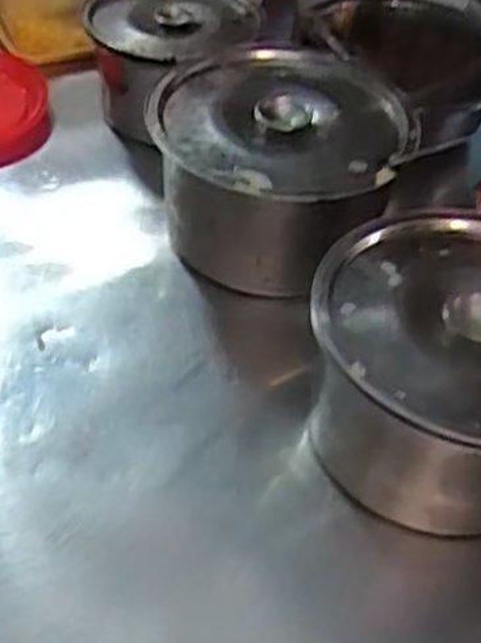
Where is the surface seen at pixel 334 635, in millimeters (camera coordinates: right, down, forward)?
(56, 186, 502)

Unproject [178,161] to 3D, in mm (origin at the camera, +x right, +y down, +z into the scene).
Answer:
(-44, -112, 637)

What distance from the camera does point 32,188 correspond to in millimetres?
787

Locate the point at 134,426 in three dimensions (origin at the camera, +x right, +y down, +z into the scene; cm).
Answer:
(-7.0, 7.0, 57.2)

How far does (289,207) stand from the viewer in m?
0.60

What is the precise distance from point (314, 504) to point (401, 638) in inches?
3.87

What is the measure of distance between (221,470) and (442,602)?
0.526 ft

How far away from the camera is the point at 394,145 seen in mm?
637

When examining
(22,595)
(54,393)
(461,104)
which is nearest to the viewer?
(22,595)

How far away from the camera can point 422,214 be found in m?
0.58

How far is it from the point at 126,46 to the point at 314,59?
163mm

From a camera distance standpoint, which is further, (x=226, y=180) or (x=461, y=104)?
(x=461, y=104)

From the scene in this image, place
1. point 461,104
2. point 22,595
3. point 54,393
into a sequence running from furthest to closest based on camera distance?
point 461,104
point 54,393
point 22,595

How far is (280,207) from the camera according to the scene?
0.60 metres

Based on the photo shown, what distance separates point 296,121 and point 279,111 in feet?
0.05

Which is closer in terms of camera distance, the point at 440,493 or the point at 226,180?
the point at 440,493

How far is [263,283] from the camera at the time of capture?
67.0cm

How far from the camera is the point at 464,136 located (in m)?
0.79

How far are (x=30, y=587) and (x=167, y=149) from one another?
0.32m

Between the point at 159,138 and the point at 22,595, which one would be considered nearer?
the point at 22,595

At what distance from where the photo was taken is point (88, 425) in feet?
1.89

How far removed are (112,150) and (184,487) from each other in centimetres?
39.7

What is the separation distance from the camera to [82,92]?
933 mm
